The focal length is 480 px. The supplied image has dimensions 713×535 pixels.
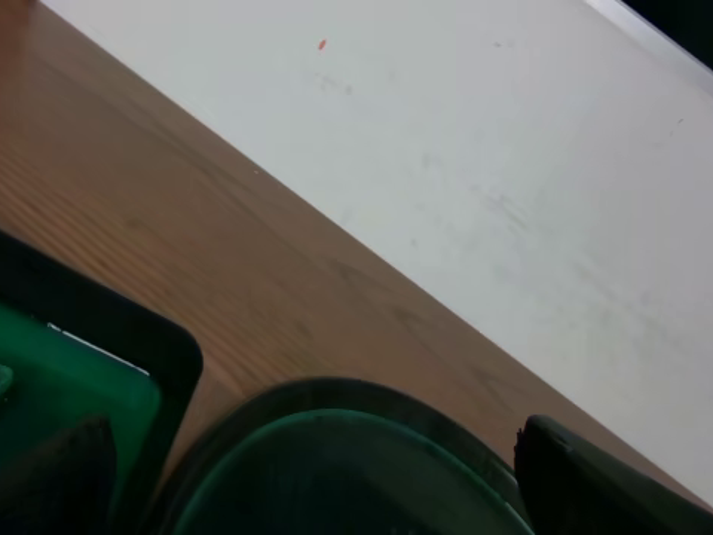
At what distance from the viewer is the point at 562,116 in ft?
1.778

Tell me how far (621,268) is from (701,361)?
0.160 metres

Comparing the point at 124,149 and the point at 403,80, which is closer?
the point at 124,149

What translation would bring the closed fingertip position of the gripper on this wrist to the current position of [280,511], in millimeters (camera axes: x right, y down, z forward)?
(-35, 106, 177)

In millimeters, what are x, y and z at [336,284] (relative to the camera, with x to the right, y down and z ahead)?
(-23, 18, 511)

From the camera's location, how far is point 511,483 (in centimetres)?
40.7

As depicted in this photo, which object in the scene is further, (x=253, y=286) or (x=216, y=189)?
(x=216, y=189)

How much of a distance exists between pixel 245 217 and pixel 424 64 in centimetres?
26.2

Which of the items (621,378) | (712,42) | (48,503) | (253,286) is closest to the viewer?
(48,503)

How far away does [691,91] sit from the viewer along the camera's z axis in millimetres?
514

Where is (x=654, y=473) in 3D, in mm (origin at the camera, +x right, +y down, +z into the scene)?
(386, 269, 658)

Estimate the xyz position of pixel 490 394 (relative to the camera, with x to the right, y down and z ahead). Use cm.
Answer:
(14.5, 13.8, 53.8)

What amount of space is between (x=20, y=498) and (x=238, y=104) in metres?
0.592

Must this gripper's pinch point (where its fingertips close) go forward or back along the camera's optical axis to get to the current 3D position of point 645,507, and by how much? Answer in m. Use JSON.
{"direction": "back", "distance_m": 0.031}

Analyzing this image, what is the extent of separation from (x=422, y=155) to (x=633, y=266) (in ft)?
0.912

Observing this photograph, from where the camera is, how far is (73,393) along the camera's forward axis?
0.244m

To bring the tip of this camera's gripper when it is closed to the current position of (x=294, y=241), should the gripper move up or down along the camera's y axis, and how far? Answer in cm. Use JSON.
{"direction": "up", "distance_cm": 6.2}

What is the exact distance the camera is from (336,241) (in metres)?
0.589

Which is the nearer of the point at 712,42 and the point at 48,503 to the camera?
the point at 48,503

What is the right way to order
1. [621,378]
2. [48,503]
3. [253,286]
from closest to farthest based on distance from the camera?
[48,503] < [253,286] < [621,378]

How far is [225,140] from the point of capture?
61.4 cm

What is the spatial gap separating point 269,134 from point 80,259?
33.6cm

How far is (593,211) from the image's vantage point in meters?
0.572

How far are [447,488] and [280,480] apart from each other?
152mm

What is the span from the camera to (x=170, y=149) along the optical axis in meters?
0.511

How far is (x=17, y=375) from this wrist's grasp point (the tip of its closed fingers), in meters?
0.215

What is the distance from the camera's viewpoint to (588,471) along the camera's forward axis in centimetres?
7.5
